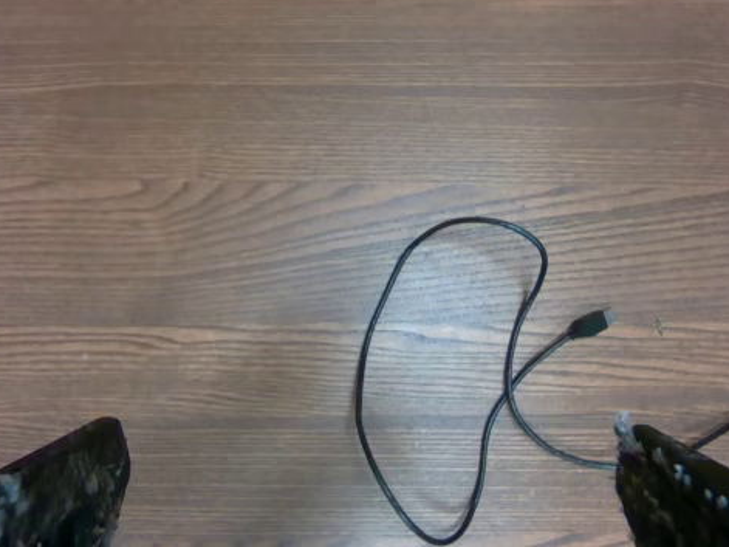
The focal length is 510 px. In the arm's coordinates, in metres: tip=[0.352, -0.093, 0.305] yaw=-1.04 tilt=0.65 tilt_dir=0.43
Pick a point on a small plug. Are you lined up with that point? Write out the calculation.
Small plug: pixel (595, 321)
Where the gripper would land if lowered straight down: (347, 386)
Offset right in the picture: about 0.204 m
Offset up in the picture: about 0.053 m
Picture right, in the arm's axes = (cos(yaw), sin(yaw)) = (cos(-1.04), sin(-1.04)) = (0.506, -0.862)
Picture up, in the arm's axes = (-sin(yaw), cos(yaw)) = (0.862, 0.506)
Move = offset right * picture right + offset up * picture up = 0.204 * (0.506, -0.862) + 0.053 * (0.862, 0.506) = (0.149, -0.149) m
New position = tip + move = (0.352, -0.093) + (0.149, -0.149) = (0.501, -0.242) m
Distance to move = sqrt(0.149^2 + (-0.149)^2) = 0.211 m
Lined up (within 0.02 m)? 0.211 >= 0.02, so no
